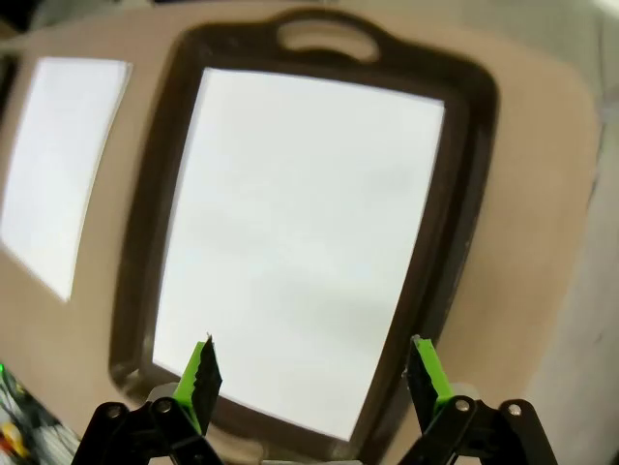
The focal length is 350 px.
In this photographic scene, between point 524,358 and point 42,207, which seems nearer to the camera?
point 524,358

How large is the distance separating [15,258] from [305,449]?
484mm

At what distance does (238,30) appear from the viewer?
0.876 feet

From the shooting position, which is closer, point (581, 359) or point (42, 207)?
point (42, 207)

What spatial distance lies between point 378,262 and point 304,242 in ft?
0.20

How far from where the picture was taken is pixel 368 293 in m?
0.27

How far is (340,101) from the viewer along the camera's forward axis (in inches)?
10.52

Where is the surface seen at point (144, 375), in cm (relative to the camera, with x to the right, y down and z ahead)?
(-17.9, 14.2, 32.8)

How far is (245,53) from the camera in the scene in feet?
0.92

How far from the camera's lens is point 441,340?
0.862ft

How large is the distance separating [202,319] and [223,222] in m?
0.09

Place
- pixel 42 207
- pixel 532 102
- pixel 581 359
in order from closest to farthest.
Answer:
1. pixel 532 102
2. pixel 42 207
3. pixel 581 359

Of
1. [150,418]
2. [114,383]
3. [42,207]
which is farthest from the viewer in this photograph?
[42,207]

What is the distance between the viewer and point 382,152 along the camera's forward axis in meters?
0.26

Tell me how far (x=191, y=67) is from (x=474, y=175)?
0.27m

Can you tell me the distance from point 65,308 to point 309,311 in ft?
1.06

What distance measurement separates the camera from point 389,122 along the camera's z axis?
0.851 ft

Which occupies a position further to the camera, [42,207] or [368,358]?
[42,207]

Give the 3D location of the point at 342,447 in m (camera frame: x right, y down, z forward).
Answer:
(0.029, 0.186, 0.281)

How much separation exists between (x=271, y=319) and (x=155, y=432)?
8.29 inches

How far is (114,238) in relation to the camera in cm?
33.5

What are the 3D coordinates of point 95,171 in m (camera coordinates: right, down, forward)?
(-0.245, -0.081, 0.339)

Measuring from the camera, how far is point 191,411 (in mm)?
96
